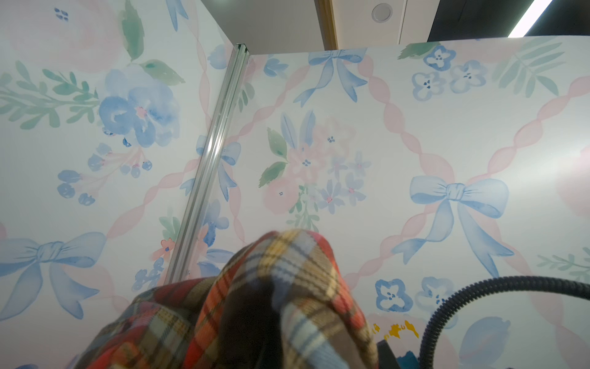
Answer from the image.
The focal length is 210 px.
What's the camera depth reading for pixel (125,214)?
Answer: approximately 41.7cm
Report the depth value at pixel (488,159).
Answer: approximately 36.6cm
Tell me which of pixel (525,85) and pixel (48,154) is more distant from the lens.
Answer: pixel (525,85)
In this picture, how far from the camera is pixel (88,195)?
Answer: approximately 35.9cm
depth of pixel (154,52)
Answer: approximately 41.1cm
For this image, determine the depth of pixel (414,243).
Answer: approximately 38.5cm
